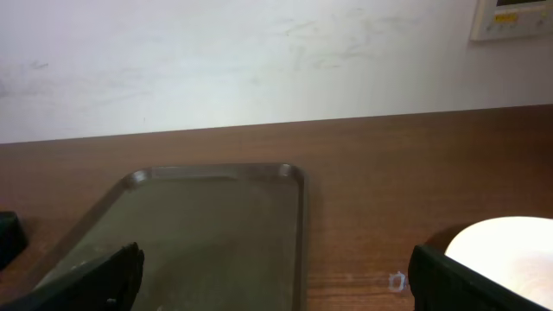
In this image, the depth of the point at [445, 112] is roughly 600 mm.
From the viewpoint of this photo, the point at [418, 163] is 440 mm away.
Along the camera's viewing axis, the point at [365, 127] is 577 mm out.
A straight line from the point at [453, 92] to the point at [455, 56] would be 74 mm long.
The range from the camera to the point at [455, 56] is 557 mm.
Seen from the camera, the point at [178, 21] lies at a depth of 546 mm.
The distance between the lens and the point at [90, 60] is 589 mm.
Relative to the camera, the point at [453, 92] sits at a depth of 592 mm.
